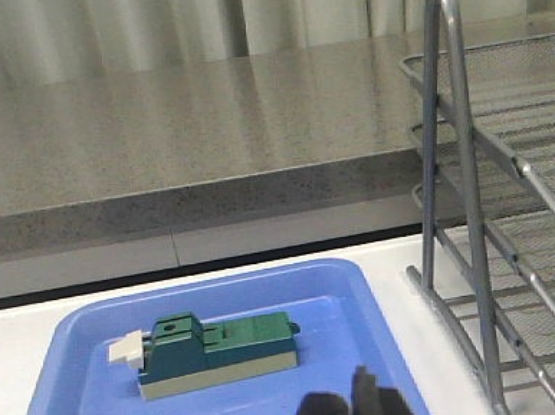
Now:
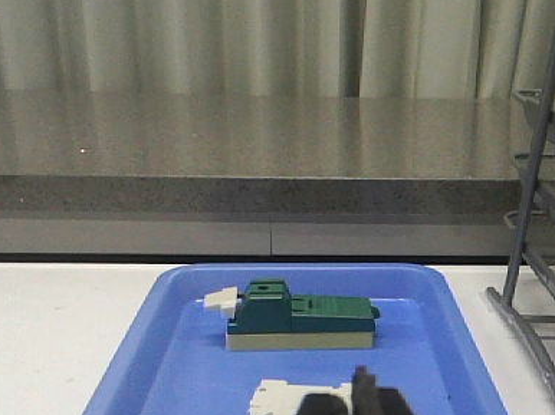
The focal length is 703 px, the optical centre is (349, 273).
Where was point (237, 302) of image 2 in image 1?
[144, 347]
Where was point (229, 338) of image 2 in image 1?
[142, 388]
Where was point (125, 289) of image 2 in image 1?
[24, 341]
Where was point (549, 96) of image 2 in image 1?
[433, 76]
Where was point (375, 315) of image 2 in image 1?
[295, 330]
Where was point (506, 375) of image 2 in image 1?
[437, 371]
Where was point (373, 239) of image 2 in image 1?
[283, 231]
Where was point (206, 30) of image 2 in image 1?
[67, 9]
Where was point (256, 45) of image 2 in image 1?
[125, 18]
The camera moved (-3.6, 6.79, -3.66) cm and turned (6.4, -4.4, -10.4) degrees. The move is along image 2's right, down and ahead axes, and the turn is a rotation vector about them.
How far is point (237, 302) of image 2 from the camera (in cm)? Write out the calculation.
Match in image 1: (144, 347)
Lens distortion: small
With the camera's turn undone = (144, 347) rotated by (-6.4, 4.4, 10.4) degrees = (182, 391)
Parallax in y = 391 - 302 = 89 px
Pixels from centre = 391 - 273 = 118 px
Depth = (focal length · move down - pixels from centre · move ahead) / parallax = (703 · 6.79 - 118 · (-3.66)) / 89 = (4773.37 - (-431.88)) / 89 = 5205.25 / 89 = 58.5 cm
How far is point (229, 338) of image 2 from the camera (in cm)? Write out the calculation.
Match in image 1: (142, 388)
Lens distortion: small
With the camera's turn undone = (142, 388) rotated by (-6.4, 4.4, 10.4) degrees = (171, 432)
Parallax in y = 432 - 338 = 94 px
Pixels from centre = 432 - 273 = 159 px
Depth = (focal length · move down - pixels from centre · move ahead) / parallax = (703 · 6.79 - 159 · (-3.66)) / 94 = (4773.37 - (-581.94)) / 94 = 5355.31 / 94 = 57.0 cm
